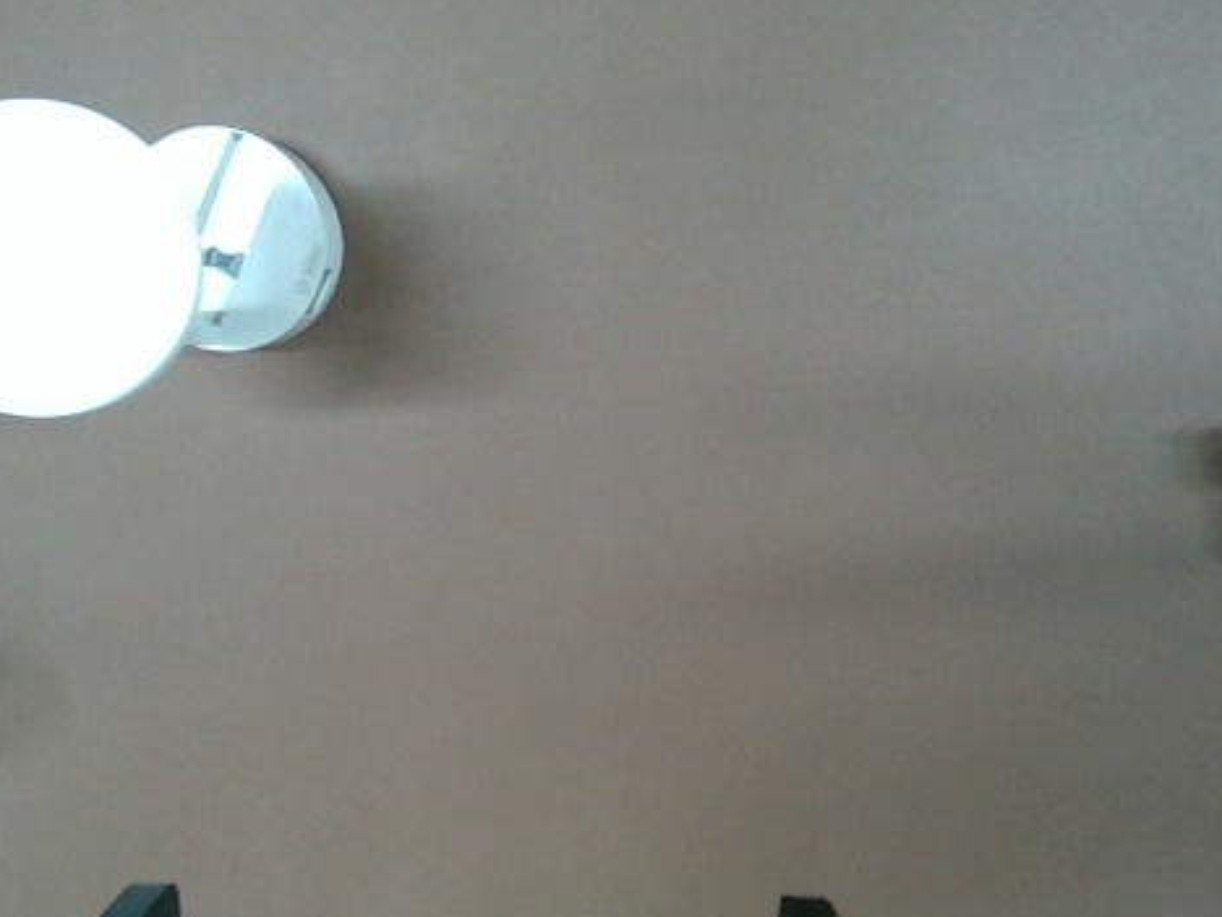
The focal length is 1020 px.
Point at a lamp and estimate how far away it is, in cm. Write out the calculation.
Position in the image: (50, 252)
Opposite edges: (104, 116), (104, 403)
Size in pixels = 403 - 116 = 287 px
Physical size ~ 10.6 cm
Distance = focal length * physical size / size in pixels = 1020 * 10.6 / 287 = 37.7 cm
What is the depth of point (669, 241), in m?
0.56
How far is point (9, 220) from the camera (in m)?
0.37
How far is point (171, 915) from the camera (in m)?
0.15
